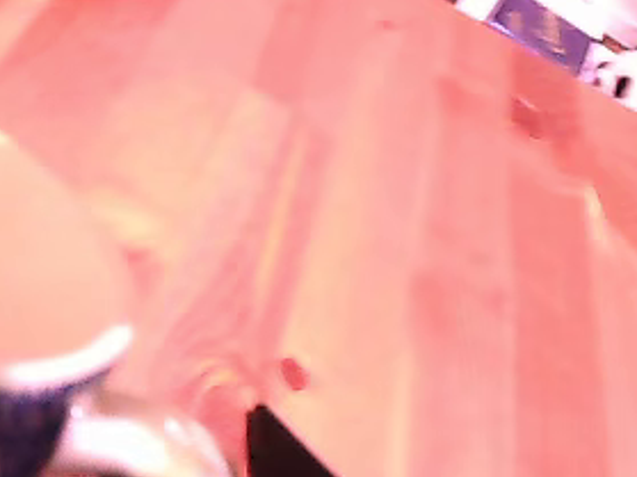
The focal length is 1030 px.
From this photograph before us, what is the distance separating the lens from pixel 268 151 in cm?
44.3

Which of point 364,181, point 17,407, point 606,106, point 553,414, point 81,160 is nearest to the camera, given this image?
point 17,407

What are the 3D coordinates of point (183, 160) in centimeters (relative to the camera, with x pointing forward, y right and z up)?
(40.9, -5.4, 3.1)

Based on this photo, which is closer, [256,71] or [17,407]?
[17,407]

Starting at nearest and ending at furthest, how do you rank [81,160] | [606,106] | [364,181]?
[81,160] < [364,181] < [606,106]

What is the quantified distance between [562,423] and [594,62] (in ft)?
2.24

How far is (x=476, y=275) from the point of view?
18.27 inches

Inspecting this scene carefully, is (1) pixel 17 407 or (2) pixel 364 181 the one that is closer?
(1) pixel 17 407

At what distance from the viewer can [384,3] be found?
60.4 cm

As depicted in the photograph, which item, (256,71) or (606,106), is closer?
(256,71)

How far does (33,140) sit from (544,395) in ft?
0.74

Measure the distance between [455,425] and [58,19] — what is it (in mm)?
230

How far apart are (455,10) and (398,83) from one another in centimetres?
12.8

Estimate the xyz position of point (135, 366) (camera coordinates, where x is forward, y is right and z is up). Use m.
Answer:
(0.326, -0.058, -0.041)

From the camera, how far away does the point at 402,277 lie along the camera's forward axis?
43.4 cm

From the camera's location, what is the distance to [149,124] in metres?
0.41

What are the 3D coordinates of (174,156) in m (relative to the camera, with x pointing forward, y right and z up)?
(0.406, -0.057, 0.033)

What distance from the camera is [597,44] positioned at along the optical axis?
3.556 feet

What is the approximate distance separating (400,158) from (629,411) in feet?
0.49

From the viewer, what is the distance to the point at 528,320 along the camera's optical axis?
462 mm

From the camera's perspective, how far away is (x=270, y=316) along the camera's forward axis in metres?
0.38

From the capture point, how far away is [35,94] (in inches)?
15.18

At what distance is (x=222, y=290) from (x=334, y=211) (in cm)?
8.7
